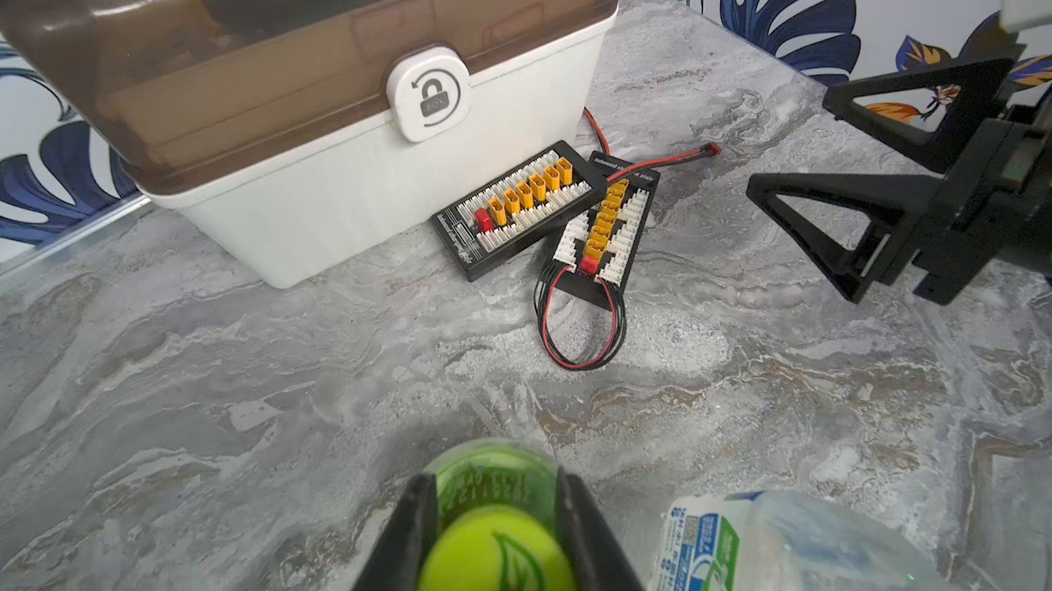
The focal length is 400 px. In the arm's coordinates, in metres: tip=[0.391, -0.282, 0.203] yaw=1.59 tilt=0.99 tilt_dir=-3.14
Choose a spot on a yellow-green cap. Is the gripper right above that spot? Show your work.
Yellow-green cap: pixel (495, 577)
Spot straight below the gripper: (497, 511)
Gap right in the image ≈ -0.001 m
Gap up in the image ≈ -0.012 m
Image right, in the arm's axes = (cos(yaw), sin(yaw)) = (cos(1.59), sin(1.59)) = (-0.019, 1.000)
Image up, in the arm's axes = (-sin(yaw), cos(yaw)) = (-1.000, -0.019)
Move = gap right × image right + gap up × image up = -0.001 × (-0.019, 1.000) + (-0.012) × (-1.000, -0.019) = (0.012, -0.001) m
Target = tip + move = (0.391, -0.282) + (0.012, -0.001) = (0.403, -0.283) m
Length of the move = √(0.012² + (-0.001)²) = 0.012 m
Lined up (within 0.02 m)? 0.012 < 0.02, so yes
